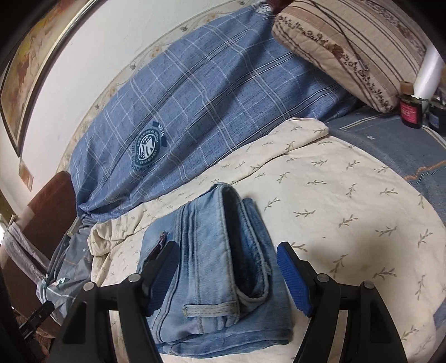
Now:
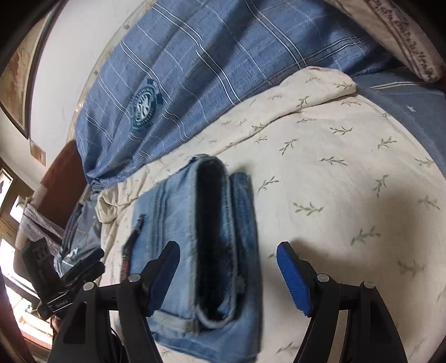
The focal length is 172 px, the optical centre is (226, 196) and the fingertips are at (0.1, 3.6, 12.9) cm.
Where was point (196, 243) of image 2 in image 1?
[228, 242]
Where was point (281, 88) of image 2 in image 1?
[272, 136]
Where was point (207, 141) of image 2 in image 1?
[209, 181]
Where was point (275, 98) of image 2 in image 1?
[268, 144]
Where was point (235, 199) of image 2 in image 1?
[249, 215]
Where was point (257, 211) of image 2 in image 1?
[266, 222]
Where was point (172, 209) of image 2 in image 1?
[200, 222]
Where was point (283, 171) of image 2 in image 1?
[281, 193]
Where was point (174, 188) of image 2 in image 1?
[200, 207]
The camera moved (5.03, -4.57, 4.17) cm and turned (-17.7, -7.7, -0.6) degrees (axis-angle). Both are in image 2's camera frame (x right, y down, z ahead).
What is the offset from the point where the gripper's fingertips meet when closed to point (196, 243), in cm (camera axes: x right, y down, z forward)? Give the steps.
Same point in image 1: (228, 242)
Lens distortion: small
Corrected for the turn = (228, 242) rotated by (17.7, 7.7, 0.6) degrees = (251, 188)
Disparity in x = 251 − 196 = 55 px
Pixels from centre = 251 − 226 = 25 px
Depth = (focal length × move right − pixels from centre × move ahead) ÷ disparity = (172 × 5.03 − 25 × 4.17) ÷ 55 = (865.16 − 104.25) ÷ 55 = 760.91 ÷ 55 = 13.8 cm
Right of the camera = (x − centre x) × depth ÷ focal length = (196 − 226) × 13.8 ÷ 172 = -2.4 cm
Down from the camera = (y − centre y) × depth ÷ focal length = (243 − 196) × 13.8 ÷ 172 = 3.8 cm
Offset = (right, down, depth) − fingertips = (-2.4, 3.8, 13.8) − (0.1, 3.6, 12.9) = (-2.5, 0.2, 0.9) cm
Between the fingers? maybe
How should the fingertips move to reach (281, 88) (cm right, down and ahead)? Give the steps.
Same point in image 1: (272, 136)
Lens distortion: too large to triangulate
Estimated depth ≈ 22.1 cm
Right of the camera ≈ 8.7 cm
Down from the camera ≈ -17.1 cm
Offset = (right, down, depth) − fingertips = (8.7, -17.1, 22.1) − (0.1, 3.6, 12.9) = (8.6, -20.7, 9.2) cm
Between the fingers? no
